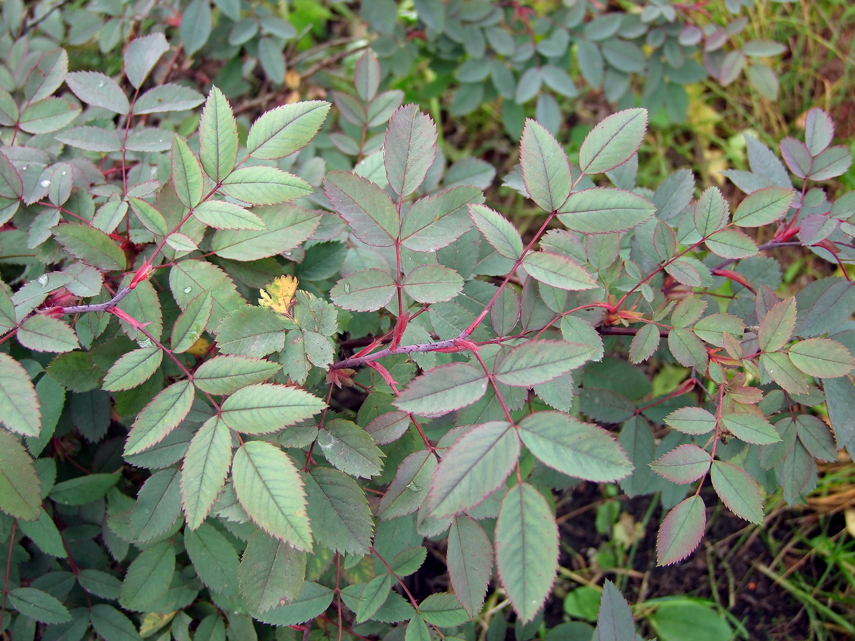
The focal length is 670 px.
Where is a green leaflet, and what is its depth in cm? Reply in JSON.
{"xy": [523, 555], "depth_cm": 17.6}
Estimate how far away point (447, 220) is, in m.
0.22
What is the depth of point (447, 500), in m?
0.17
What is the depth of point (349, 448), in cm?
22.1
